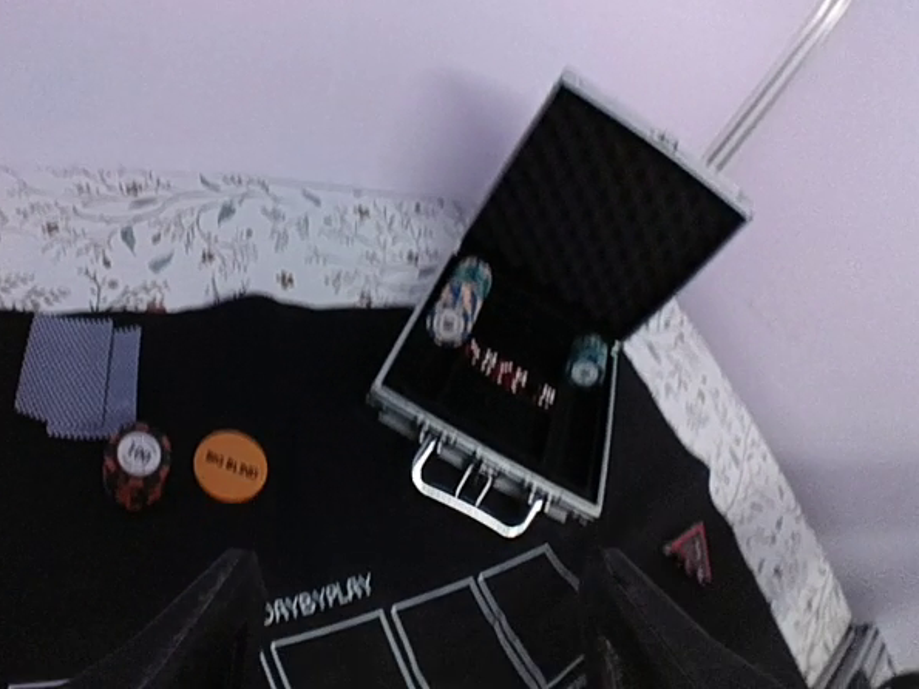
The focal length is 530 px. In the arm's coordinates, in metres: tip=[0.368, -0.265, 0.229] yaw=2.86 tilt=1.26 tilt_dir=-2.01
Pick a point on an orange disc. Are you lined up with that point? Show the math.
Orange disc: pixel (230, 461)
Spot straight below the gripper: (248, 662)
Gap right in the image ≈ -0.030 m
Gap up in the image ≈ 0.124 m
Image right, in the arm's axes = (cos(yaw), sin(yaw)) = (cos(2.86), sin(2.86)) = (-0.961, 0.278)
Image up, in the arm's axes = (-sin(yaw), cos(yaw)) = (-0.278, -0.961)
Move = gap right × image right + gap up × image up = -0.030 × (-0.961, 0.278) + 0.124 × (-0.278, -0.961) = (-0.006, -0.128) m
Target = tip + move = (0.368, -0.265) + (-0.006, -0.128) = (0.362, -0.393) m
Length of the move = √((-0.006)² + (-0.128)²) = 0.128 m
Lined up (within 0.02 m)? 0.128 ≥ 0.02, so no
